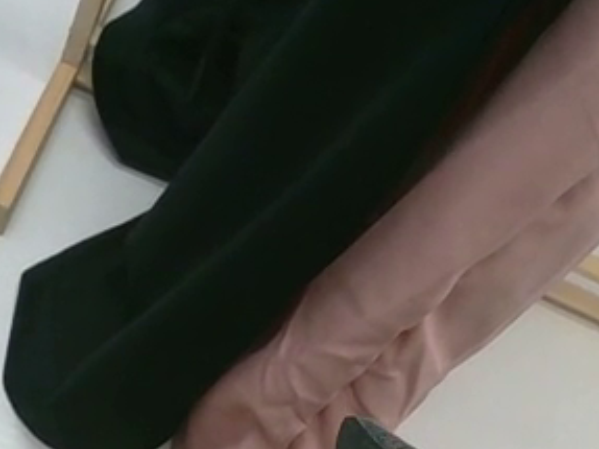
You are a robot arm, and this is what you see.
[request] What's the depth of the spot at pixel (x=21, y=136) in this frame? Give it in cm.
[reply] Approx. 49 centimeters
[request] closer one? the spot at pixel (x=188, y=143) / the spot at pixel (x=547, y=195)
[reply] The spot at pixel (x=547, y=195)
[request] Between the spot at pixel (x=483, y=205) and the spot at pixel (x=274, y=253), which is at greater depth?
[reply] The spot at pixel (x=274, y=253)
[request] Checking: how far is the spot at pixel (x=472, y=13) from my camera right now? Give it in cm.
[reply] Approx. 27 centimeters
[request] Can you tell how far the spot at pixel (x=574, y=5) is from the camera? Give it in cm.
[reply] Approx. 27 centimeters
